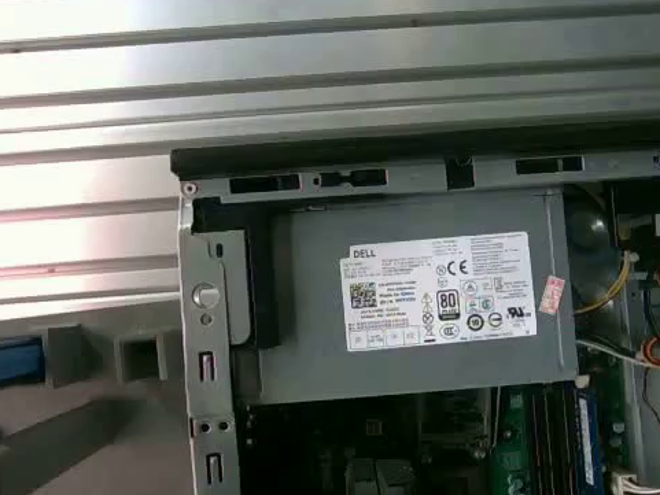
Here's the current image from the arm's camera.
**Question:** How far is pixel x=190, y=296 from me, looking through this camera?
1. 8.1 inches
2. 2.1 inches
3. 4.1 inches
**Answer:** 1

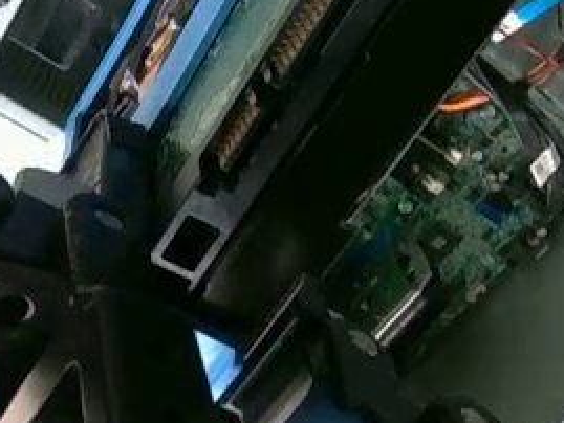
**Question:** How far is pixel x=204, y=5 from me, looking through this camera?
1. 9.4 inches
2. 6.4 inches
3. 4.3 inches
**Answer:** 2

